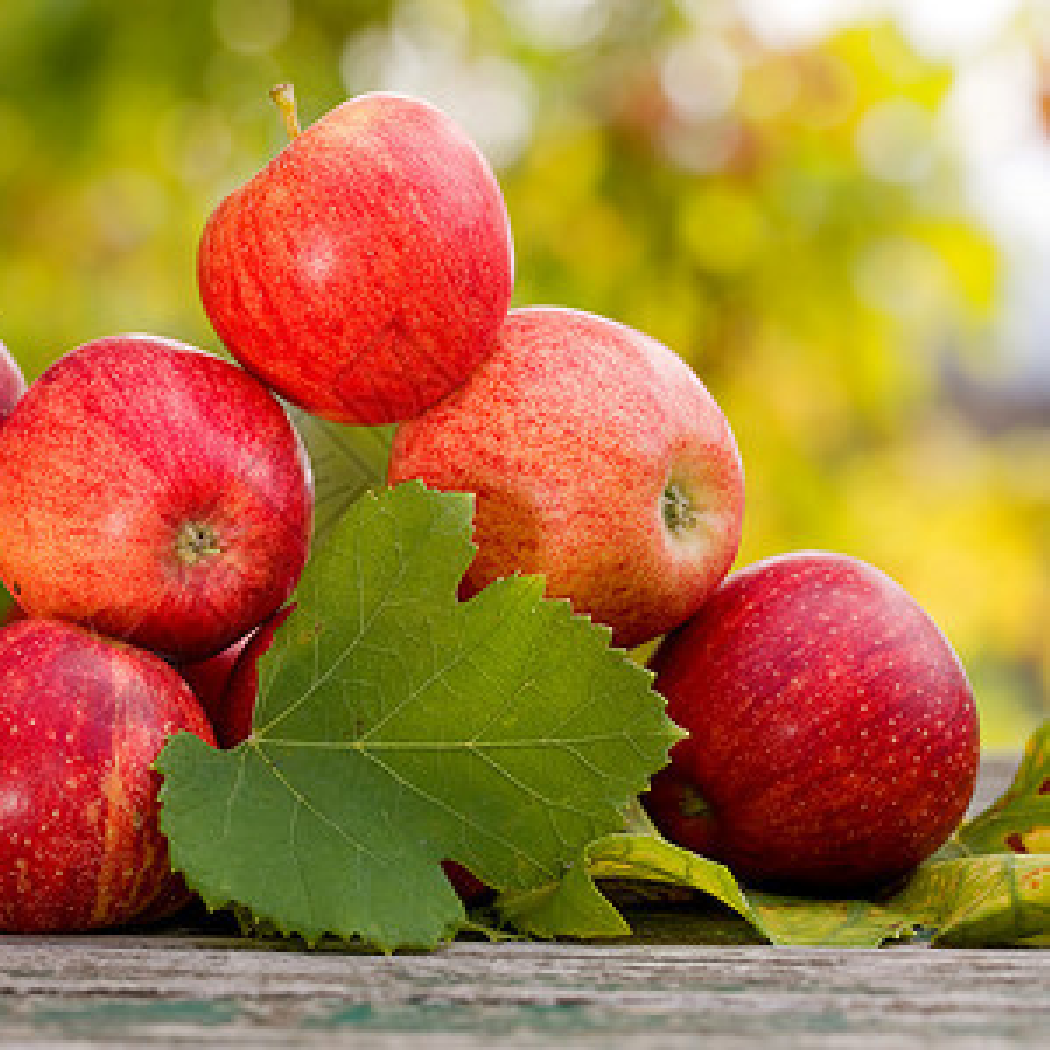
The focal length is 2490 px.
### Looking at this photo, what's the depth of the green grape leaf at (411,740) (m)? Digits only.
0.509

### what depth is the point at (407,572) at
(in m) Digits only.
0.509

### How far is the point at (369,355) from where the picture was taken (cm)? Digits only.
53.1

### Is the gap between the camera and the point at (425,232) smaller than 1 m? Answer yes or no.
Yes

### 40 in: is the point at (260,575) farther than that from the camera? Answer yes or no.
No

